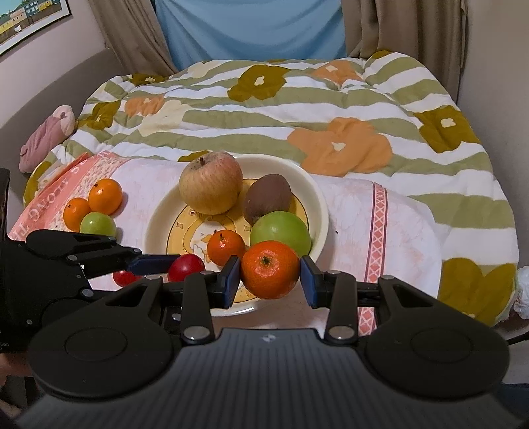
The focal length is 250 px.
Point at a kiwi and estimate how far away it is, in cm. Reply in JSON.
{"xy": [268, 194], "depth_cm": 24.6}
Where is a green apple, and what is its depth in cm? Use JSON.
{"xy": [283, 227], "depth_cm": 20.0}
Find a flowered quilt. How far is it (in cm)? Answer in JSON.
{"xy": [377, 119], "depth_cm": 61.5}
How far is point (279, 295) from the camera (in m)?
0.127
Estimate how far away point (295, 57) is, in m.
1.248
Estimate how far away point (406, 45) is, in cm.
81.0
